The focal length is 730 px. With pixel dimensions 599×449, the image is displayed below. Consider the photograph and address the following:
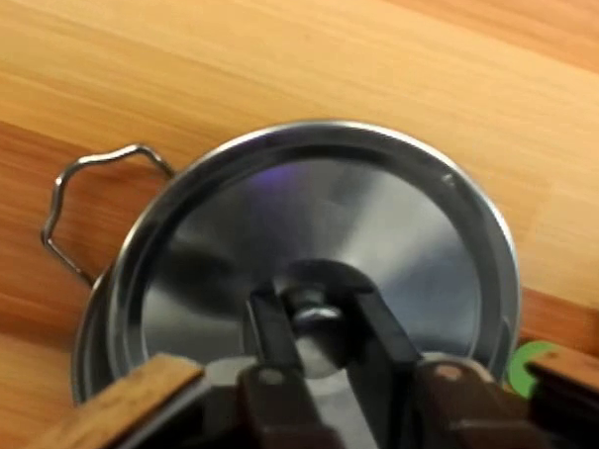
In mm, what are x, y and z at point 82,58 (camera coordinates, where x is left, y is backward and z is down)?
(56, -186, -43)

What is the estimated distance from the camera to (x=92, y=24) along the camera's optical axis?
0.184 meters

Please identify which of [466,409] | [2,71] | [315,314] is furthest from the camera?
[2,71]

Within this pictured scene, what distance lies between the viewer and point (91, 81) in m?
0.187

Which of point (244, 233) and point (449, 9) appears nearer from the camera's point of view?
point (244, 233)

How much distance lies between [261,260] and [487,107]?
0.252 feet

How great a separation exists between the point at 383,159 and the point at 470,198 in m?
0.022

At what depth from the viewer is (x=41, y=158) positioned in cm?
19.0

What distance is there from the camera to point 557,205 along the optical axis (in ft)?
0.694

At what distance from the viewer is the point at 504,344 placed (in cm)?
18.5

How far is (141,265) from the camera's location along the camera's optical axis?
0.551 ft

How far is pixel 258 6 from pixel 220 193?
0.054 meters

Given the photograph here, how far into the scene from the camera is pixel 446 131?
7.97 inches

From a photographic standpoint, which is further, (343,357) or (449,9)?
(449,9)

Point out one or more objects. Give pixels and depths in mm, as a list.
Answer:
- pot (92, 349): 176 mm
- silver lid (307, 222): 170 mm

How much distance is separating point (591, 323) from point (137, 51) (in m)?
0.150

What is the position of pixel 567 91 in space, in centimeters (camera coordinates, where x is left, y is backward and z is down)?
(-6.9, -20.4, -3.5)

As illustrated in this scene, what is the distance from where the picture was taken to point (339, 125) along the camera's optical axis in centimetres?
16.4
